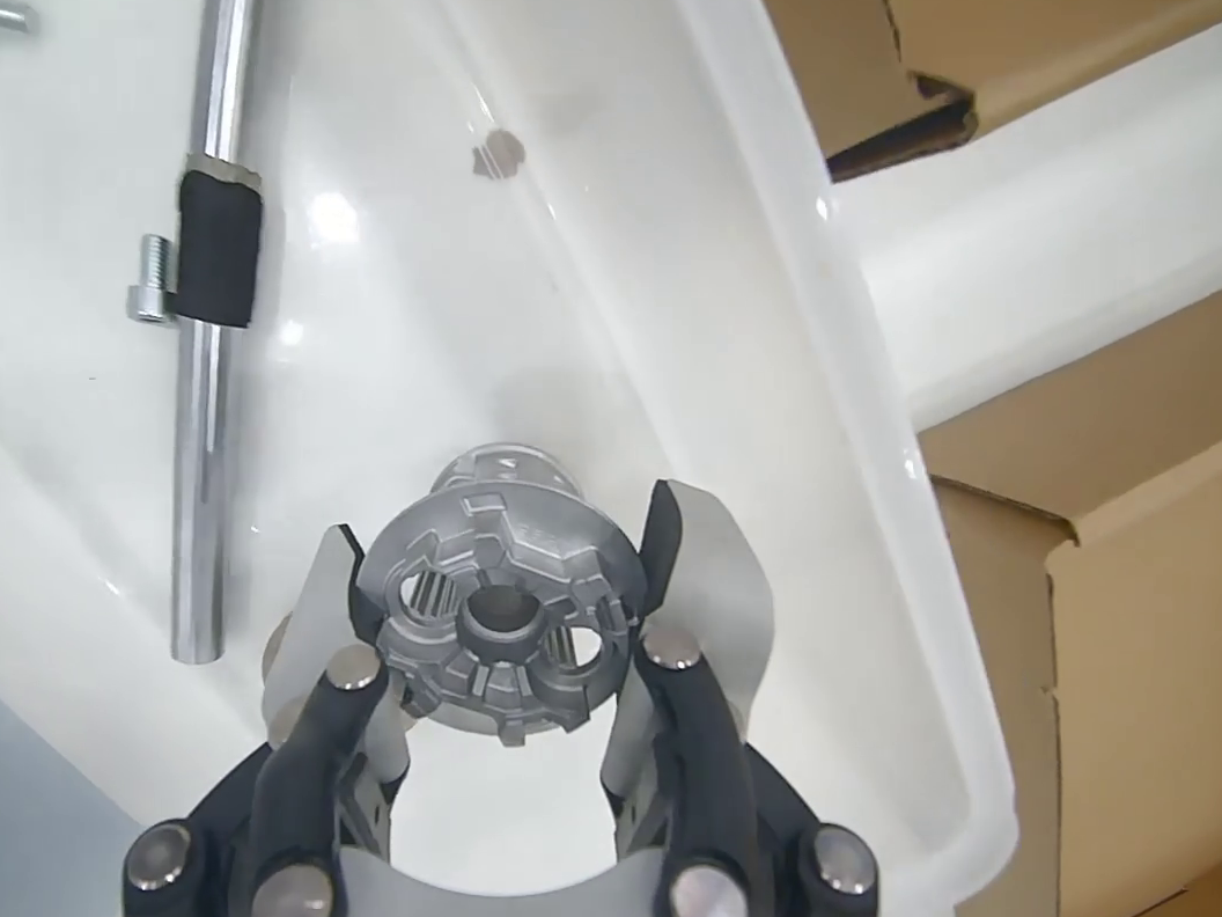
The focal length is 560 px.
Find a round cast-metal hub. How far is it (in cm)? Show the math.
Pixel: (501, 633)
Edge pixels: (408, 508), (596, 705)
Size in pixels = sqrt((596 - 408)^2 + (705 - 508)^2) = 272 px
True size: about 5.5 cm
Distance = focal length * true size / size in pixels = 560 * 5.5 / 272 = 11.3 cm
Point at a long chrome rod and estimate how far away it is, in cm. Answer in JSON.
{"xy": [204, 412], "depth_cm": 15.5}
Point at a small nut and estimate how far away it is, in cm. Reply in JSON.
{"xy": [497, 152], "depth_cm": 14.6}
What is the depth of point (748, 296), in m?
0.15
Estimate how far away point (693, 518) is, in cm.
10.8
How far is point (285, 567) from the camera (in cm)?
17.7
